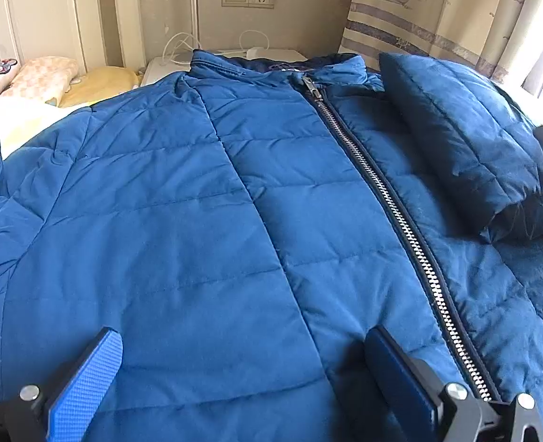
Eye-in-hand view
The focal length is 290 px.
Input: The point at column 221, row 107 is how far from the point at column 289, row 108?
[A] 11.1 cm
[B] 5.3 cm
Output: B
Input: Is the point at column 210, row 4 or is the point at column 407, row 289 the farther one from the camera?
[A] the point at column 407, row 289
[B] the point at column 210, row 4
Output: B
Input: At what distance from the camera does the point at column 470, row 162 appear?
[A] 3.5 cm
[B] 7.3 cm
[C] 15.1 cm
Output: C
